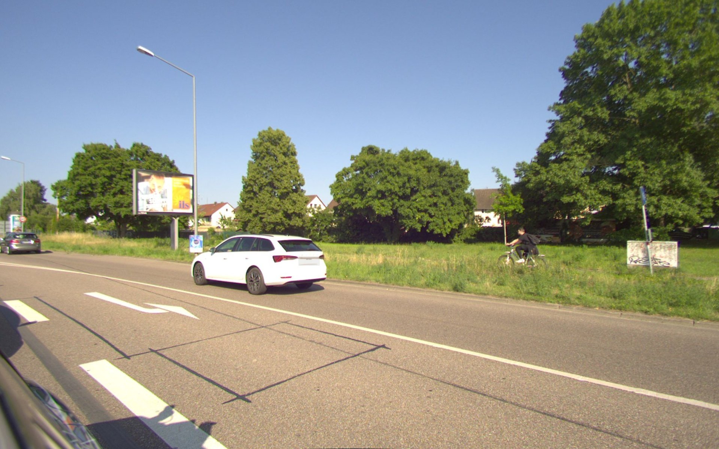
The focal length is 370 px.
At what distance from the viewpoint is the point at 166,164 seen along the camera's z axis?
59.5 meters

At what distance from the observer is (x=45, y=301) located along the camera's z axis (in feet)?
27.1

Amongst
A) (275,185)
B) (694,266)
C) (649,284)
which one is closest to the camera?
(649,284)

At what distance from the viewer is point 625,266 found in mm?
13903

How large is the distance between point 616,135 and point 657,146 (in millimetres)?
3484

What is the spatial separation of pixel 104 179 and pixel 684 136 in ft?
213

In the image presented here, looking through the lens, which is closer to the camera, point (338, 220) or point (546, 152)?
point (546, 152)

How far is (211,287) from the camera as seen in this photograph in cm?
1044

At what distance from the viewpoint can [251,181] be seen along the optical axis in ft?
156

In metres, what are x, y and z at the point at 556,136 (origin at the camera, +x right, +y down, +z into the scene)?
(18.73, -7.81, 34.61)

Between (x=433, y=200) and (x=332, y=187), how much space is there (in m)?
11.0

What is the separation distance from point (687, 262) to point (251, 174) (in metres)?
42.6

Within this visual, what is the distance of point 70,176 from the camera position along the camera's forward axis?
51.5m

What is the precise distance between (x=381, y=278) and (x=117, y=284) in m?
7.82

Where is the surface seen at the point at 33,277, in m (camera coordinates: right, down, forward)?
(-11.09, 1.81, 12.92)

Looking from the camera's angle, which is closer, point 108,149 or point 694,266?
point 694,266

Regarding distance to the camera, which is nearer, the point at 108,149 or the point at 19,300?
the point at 19,300

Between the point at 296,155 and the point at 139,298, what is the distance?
4440 cm

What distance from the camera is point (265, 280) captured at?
342 inches

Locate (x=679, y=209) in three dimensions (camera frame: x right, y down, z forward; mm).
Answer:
(22203, -911, 25496)

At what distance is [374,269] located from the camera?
12.4 meters

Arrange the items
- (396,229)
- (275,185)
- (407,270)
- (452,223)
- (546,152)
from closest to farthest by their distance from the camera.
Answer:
(407,270), (546,152), (452,223), (396,229), (275,185)

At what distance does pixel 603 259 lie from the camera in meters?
16.2
